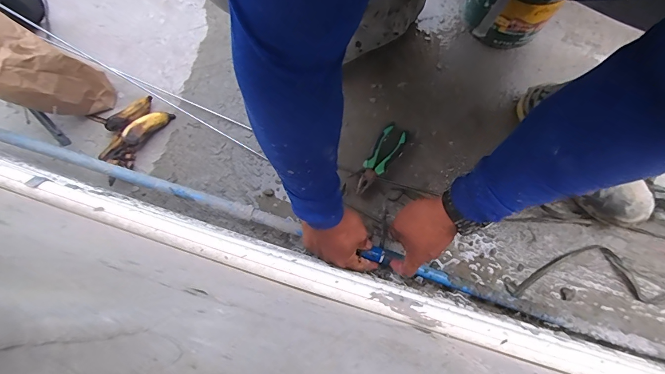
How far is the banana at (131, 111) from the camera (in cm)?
69.0
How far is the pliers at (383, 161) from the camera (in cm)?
67.4
